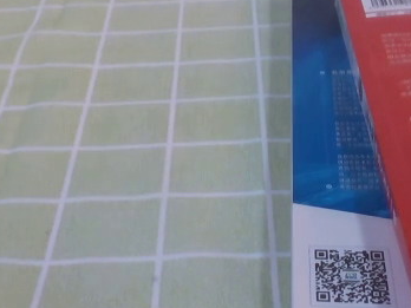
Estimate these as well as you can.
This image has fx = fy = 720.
depth of point (x=378, y=152)
Round it.
roughly 12 inches

Camera distance of point (x=166, y=141)? Round it.
roughly 15 inches

Distance from camera: which is greater, point (x=356, y=124) or point (x=33, y=70)?
point (x=33, y=70)

What's the distance from my viewpoint to point (x=90, y=121)? Round it.
roughly 16 inches

Depth reading at point (x=395, y=68)? Round it.
roughly 14 inches

Distance of point (x=166, y=141) relative to point (x=33, y=70)? Round it.
roughly 5 inches

What depth does the camera see point (x=220, y=190) at? Round it.
roughly 13 inches

